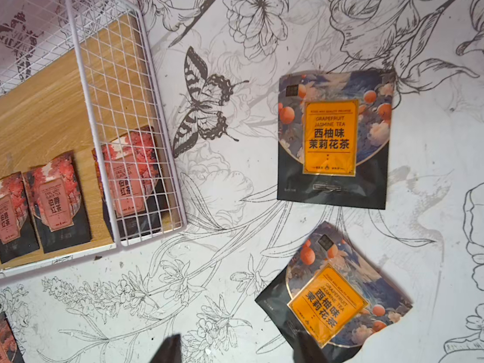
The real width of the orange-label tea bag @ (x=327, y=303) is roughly 5 centimeters.
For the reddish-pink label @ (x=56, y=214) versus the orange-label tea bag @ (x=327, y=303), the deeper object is the reddish-pink label.
